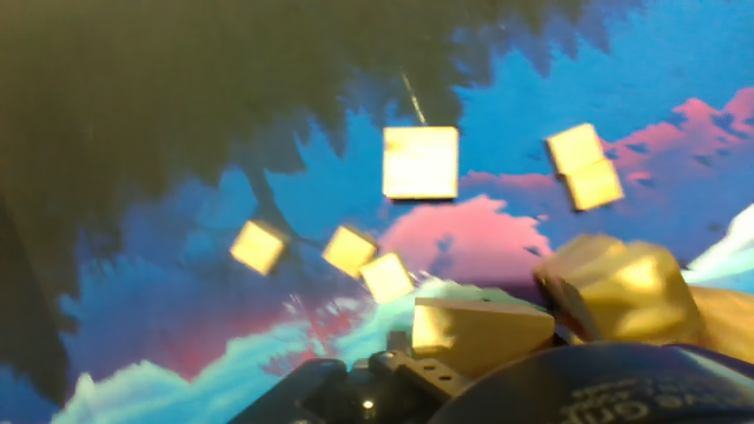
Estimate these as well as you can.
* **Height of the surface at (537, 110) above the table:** 0.0 centimeters
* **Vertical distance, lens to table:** 42.9 centimeters
